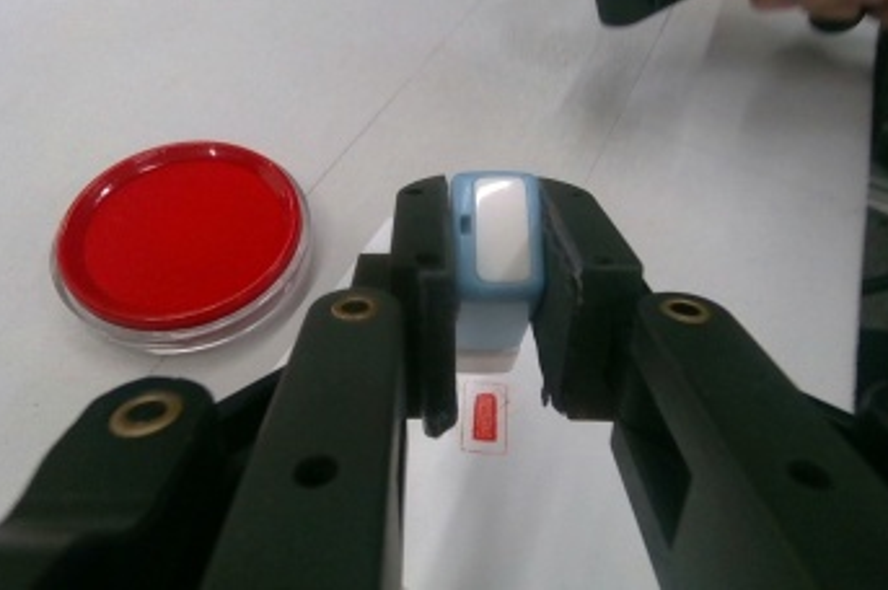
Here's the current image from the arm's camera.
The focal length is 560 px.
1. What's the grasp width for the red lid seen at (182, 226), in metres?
Approx. 0.075 m.
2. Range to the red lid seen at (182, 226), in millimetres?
Approx. 185 mm.
